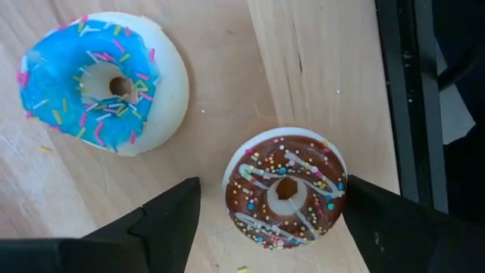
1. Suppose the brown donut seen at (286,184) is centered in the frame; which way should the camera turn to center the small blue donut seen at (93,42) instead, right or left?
left
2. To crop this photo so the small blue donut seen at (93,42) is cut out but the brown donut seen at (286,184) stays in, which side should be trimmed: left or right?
left
